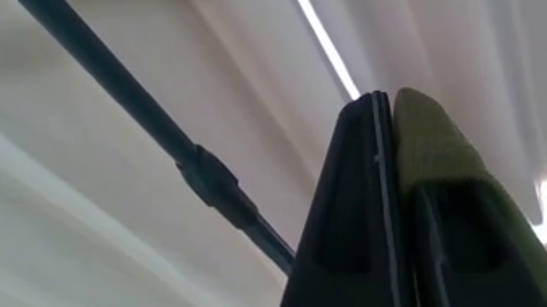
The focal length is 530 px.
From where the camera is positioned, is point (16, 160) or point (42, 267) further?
point (42, 267)

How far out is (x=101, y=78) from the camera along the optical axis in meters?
0.342

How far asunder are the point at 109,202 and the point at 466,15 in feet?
1.834

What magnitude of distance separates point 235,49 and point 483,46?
0.326 m

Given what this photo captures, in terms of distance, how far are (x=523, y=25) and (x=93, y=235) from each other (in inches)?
28.12

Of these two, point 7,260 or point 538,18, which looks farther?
point 7,260

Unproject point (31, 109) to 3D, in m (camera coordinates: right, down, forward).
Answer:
(-0.279, -0.053, 0.668)

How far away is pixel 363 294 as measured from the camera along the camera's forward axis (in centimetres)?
8.0

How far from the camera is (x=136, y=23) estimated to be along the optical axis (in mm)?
608

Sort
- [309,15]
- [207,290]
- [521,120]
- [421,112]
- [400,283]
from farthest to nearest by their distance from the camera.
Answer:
[207,290]
[521,120]
[309,15]
[421,112]
[400,283]

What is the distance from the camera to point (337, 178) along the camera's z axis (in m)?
0.103

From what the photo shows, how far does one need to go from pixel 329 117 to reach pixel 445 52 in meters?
0.185

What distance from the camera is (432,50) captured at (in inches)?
28.06

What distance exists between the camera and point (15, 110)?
0.661m

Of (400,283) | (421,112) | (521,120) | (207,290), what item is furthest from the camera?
(207,290)

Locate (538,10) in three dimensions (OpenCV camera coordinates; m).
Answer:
(0.364, -0.198, 0.689)

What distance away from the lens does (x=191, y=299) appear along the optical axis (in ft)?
3.544

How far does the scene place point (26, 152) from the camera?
70.3cm

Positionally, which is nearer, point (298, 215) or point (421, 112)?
point (421, 112)

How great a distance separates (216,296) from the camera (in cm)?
108.0

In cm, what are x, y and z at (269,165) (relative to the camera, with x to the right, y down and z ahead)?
(-0.4, 1.8, 83.4)

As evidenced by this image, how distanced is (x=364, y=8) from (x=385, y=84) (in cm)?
12.9

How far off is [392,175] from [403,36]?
62.7cm
